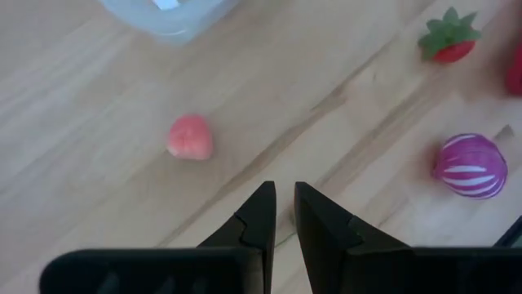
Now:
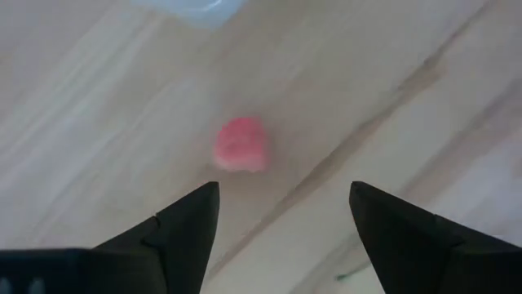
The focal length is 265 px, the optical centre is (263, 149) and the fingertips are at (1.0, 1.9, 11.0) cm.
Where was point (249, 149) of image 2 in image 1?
[196, 142]
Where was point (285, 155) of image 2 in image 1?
[227, 149]
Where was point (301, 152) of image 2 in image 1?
[240, 147]
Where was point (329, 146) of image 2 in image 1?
[261, 144]
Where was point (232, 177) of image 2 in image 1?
[181, 164]
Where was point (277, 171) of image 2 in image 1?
[220, 161]
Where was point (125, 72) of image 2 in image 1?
[98, 71]
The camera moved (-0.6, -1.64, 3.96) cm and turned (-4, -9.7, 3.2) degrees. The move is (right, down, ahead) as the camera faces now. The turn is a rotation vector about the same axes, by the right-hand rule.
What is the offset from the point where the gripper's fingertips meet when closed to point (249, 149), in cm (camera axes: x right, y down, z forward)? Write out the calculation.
Match in image 1: (196, 142)
Lens distortion: small
Without the rotation = (196, 142) rotated by (4, 9.7, -3.2) degrees = (241, 126)
Shift in y = 126 − 149 = -23 px
Pixels from centre = 126 − 149 = -23 px
Depth = (focal length × move down − pixels from centre × move ahead) / shift = (265 × (-1.64) − (-23) × 3.96) / (-23) = (-434.6 − (-91.08)) / (-23) = -343.52 / (-23) = 14.9 cm
Right of the camera = (x − centre x) × depth / focal length = (249 − 263) × 14.9 / 265 = -0.8 cm
Down from the camera = (y − centre y) × depth / focal length = (149 − 149) × 14.9 / 265 = 0.0 cm
Offset = (right, down, depth) − fingertips = (-0.8, 0.0, 14.9) − (1.0, 1.9, 11.0) = (-1.8, -1.9, 3.9) cm
Would the fingertips close on that exact spot? no
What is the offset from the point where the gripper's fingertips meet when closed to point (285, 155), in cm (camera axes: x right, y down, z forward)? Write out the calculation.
Match in image 1: (227, 149)
Lens distortion: small
Without the rotation = (227, 149) rotated by (4, 9.7, -3.2) degrees = (272, 131)
Shift in y = 131 − 155 = -24 px
Pixels from centre = 131 − 149 = -18 px
Depth = (focal length × move down − pixels from centre × move ahead) / shift = (265 × (-1.64) − (-18) × 3.96) / (-24) = (-434.6 − (-71.28)) / (-24) = -363.32 / (-24) = 15.1 cm
Right of the camera = (x − centre x) × depth / focal length = (285 − 263) × 15.1 / 265 = 1.3 cm
Down from the camera = (y − centre y) × depth / focal length = (155 − 149) × 15.1 / 265 = 0.3 cm
Offset = (right, down, depth) − fingertips = (1.3, 0.3, 15.1) − (1.0, 1.9, 11.0) = (0.3, -1.6, 4.1) cm
Would the fingertips close on that exact spot? no
